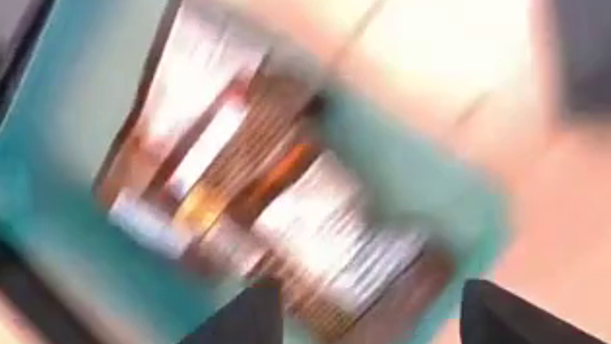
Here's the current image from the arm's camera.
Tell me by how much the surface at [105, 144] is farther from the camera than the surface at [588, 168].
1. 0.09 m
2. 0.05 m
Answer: 2
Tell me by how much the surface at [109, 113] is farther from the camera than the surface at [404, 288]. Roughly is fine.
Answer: 0.04 m
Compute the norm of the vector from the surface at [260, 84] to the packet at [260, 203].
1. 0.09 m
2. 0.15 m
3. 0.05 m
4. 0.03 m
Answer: 3
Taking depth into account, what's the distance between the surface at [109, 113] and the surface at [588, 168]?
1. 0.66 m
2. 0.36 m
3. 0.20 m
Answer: 3
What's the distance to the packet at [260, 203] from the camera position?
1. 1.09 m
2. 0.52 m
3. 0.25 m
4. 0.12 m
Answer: 3
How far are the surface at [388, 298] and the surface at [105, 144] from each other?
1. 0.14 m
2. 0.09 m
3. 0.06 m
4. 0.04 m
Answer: 1
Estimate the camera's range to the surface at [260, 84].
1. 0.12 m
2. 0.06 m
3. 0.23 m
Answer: 3
